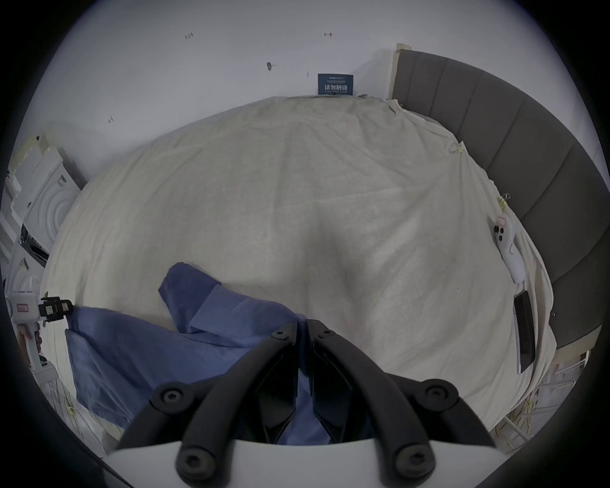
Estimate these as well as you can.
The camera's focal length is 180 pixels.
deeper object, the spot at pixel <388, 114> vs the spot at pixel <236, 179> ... The spot at pixel <388, 114>.
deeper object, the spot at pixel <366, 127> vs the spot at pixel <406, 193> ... The spot at pixel <366, 127>.
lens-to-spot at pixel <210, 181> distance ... 318 mm.
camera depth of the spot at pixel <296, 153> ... 341 mm.
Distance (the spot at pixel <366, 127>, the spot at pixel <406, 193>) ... 259 mm.
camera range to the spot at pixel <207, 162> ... 360 mm.
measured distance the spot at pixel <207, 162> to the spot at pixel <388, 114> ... 578 mm.
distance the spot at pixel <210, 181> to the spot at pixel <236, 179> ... 61 mm.
